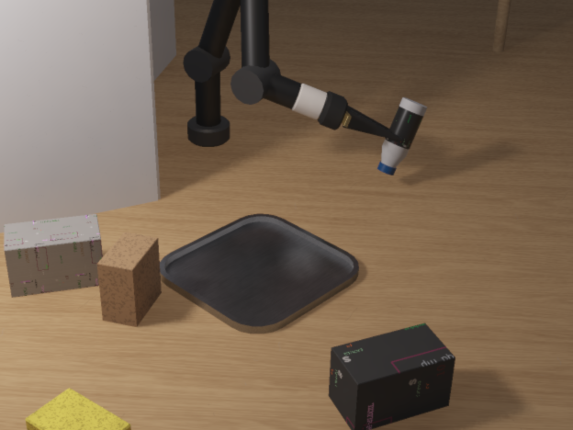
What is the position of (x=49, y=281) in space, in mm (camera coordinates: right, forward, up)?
(-325, 1281, -91)

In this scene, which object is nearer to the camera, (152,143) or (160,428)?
(160,428)

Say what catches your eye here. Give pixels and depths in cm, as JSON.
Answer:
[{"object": "box", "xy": [52, 254], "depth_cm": 126.1}]

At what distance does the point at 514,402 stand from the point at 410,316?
20.0 cm

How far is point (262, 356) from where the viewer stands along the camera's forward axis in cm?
117.9

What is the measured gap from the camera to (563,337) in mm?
1222

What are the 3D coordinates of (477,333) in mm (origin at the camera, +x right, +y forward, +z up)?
(253, 1226, -158)

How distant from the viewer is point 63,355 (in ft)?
3.860

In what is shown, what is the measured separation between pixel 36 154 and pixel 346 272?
0.492 metres

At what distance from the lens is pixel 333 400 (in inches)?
43.41

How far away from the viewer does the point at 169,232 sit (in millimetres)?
1429

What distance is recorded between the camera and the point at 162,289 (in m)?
1.300

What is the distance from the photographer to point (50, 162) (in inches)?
55.09

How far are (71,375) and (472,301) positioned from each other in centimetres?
54.7

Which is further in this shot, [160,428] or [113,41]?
[113,41]

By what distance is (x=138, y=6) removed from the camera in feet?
4.398

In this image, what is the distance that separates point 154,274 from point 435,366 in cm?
41.1
